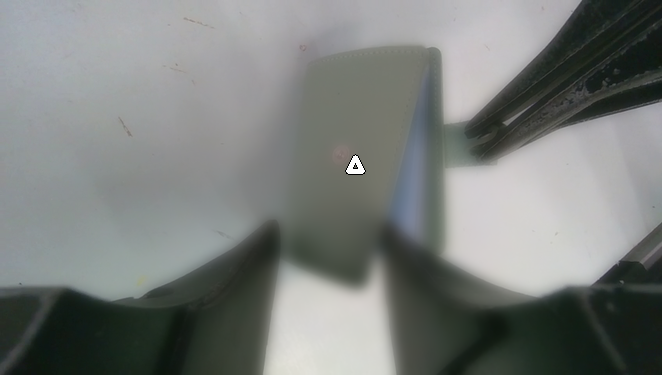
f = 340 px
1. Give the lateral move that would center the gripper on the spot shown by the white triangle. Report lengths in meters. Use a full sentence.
The left-right offset of the spot shown by the white triangle with respect to the end effector is 0.011 meters to the right.
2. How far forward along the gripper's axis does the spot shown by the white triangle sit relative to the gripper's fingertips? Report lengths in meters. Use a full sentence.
Only counting the approach direction, the spot shown by the white triangle is forward of the fingertip plane by 0.016 meters.
